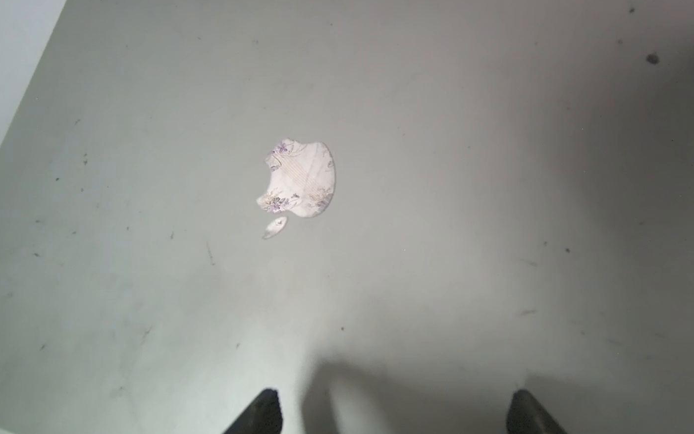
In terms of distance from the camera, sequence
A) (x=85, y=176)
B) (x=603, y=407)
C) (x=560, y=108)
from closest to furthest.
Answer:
(x=603, y=407)
(x=560, y=108)
(x=85, y=176)

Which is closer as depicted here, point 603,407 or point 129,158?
point 603,407

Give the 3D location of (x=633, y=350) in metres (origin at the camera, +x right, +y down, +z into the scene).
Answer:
(0.090, 0.039, 0.094)

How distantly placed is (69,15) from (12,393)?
0.566 ft

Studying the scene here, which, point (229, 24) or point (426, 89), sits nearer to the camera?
point (426, 89)

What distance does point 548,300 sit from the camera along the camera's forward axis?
0.10 meters

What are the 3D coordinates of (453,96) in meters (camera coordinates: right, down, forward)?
(0.043, -0.044, 0.128)

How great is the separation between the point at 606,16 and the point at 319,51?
0.384ft

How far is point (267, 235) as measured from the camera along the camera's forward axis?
5.20 inches

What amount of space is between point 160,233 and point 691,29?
0.719 ft

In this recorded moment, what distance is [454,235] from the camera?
115mm

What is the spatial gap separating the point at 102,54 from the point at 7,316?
11.8 centimetres

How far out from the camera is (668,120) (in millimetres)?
107

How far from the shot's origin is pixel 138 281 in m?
0.14

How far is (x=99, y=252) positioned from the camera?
150mm

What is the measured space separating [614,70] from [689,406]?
109 millimetres

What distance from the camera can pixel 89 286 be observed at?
147 mm

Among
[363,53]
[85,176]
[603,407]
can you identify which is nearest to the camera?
[603,407]

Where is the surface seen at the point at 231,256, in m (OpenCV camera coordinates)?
(-0.043, 0.014, 0.134)

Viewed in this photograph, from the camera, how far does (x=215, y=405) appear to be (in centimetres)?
12.3

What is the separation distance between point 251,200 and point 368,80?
2.59 inches

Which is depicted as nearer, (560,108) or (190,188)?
(560,108)

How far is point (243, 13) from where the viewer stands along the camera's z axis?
163 millimetres
